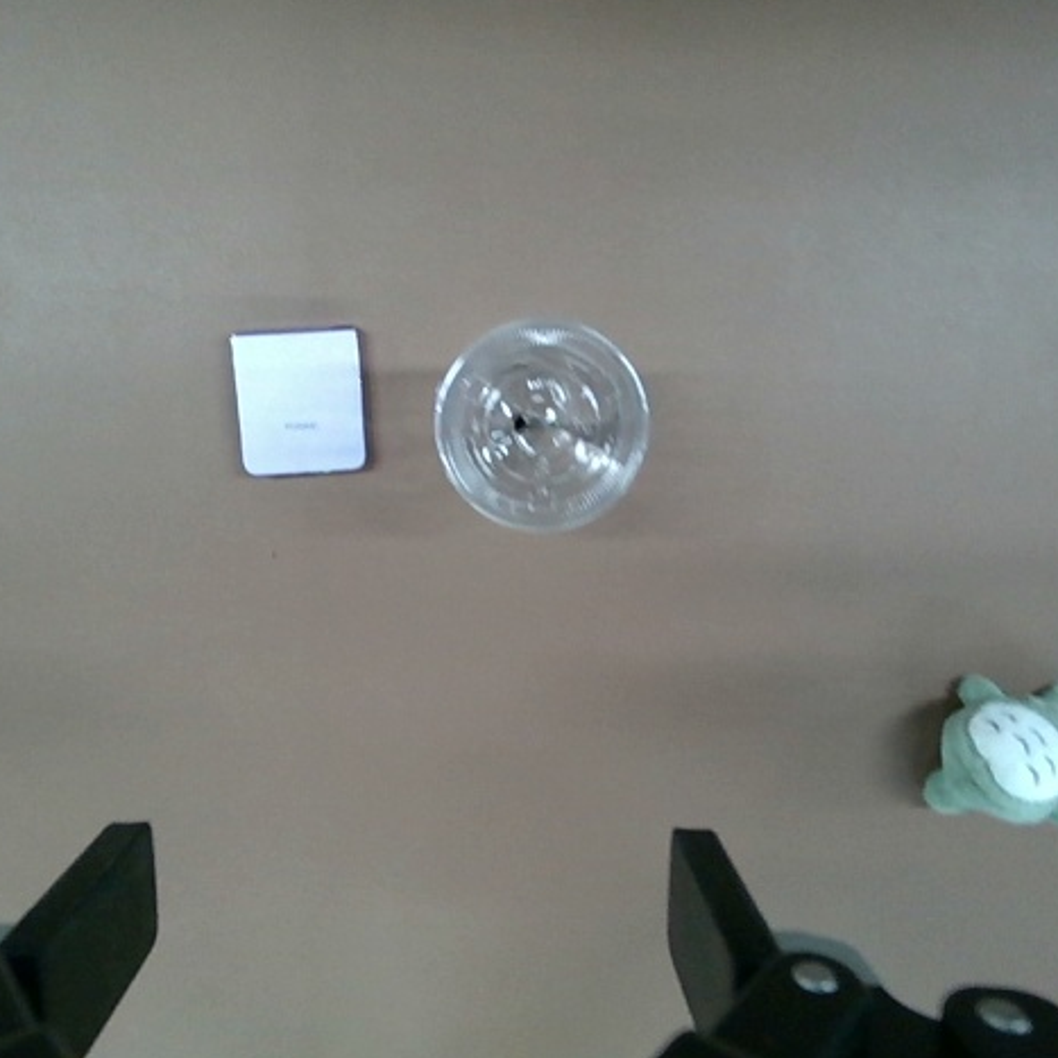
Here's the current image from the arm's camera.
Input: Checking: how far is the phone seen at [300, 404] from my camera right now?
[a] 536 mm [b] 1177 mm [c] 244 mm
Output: a
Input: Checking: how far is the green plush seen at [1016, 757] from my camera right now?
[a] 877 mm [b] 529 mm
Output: b
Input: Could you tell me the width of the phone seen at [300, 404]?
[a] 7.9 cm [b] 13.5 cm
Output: a
